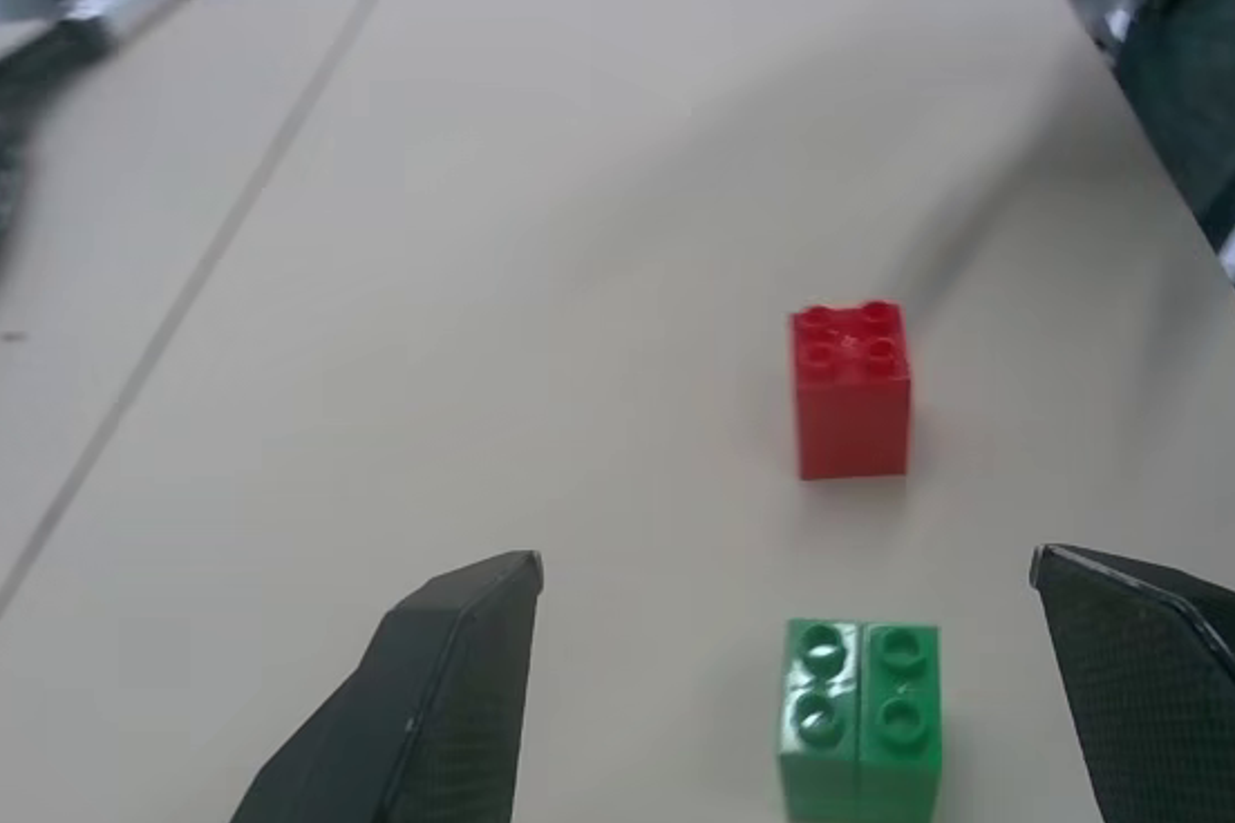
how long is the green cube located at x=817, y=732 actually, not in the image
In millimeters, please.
Maybe 42 mm.
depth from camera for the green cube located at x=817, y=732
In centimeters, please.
Somewhere near 16.8 cm.
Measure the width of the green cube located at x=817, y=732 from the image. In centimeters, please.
About 1.5 cm across.
